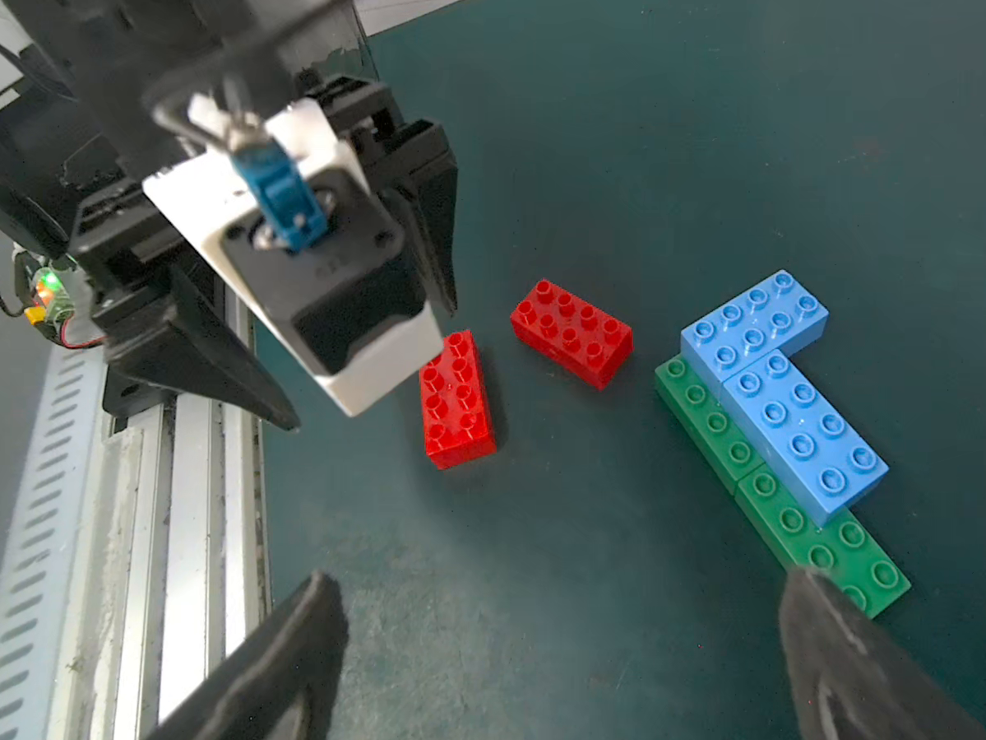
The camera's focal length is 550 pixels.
Query: Hey, how wide's the blue brick at (x=796, y=429) (cm)? Round it. Answer in JSON.
Result: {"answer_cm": 4}
Query: Please determine how far apart the green brick at (x=714, y=432) and the green building block at (x=835, y=549) are. (Unit: cm) Round it. Answer in JSON.
Result: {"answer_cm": 6}
Query: Estimate how far from the lens the blue brick at (x=796, y=429) is. (Unit: cm) Round it. Answer in JSON.
Result: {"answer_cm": 24}
